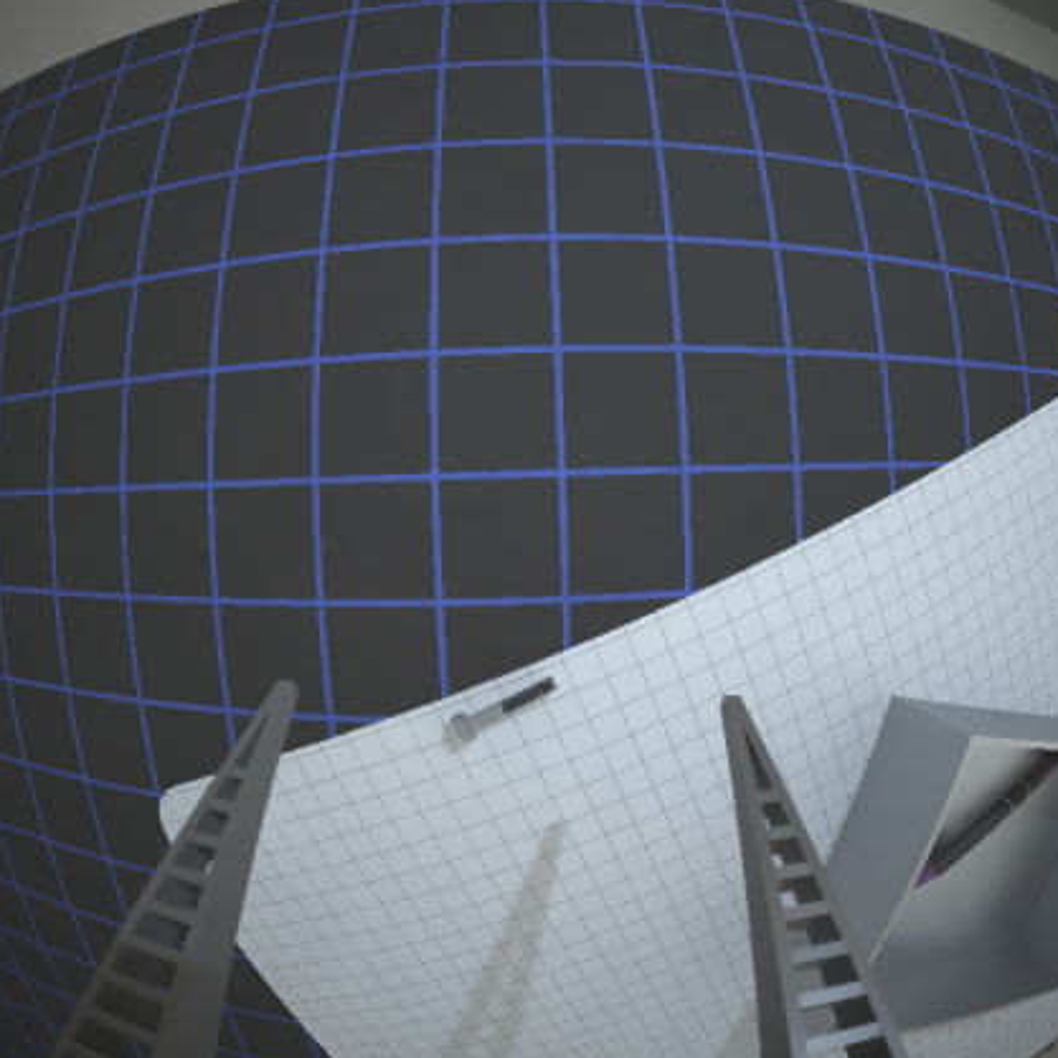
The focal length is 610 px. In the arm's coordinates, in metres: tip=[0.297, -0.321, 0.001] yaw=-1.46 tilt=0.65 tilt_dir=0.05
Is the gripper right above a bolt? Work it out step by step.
Bolt: pixel (498, 709)
Where the gripper would land if lowered vertically: (510, 637)
Offset right in the image ≈ -0.003 m
Offset up in the image ≈ -0.021 m
Image right, in the arm's axes = (cos(yaw), sin(yaw)) = (cos(-1.46), sin(-1.46)) = (0.111, -0.994)
Image up, in the arm's axes = (-sin(yaw), cos(yaw)) = (0.994, 0.111)
Move = offset right * image right + offset up * image up = -0.003 * (0.111, -0.994) + (-0.021) * (0.994, 0.111) = (-0.021, 0.001) m
Target = tip + move = (0.297, -0.321) + (-0.021, 0.001) = (0.276, -0.320) m
Length of the move = sqrt((-0.021)^2 + 0.001^2) = 0.021 m
Lined up (within 0.02 m)? 0.021 >= 0.02, so no
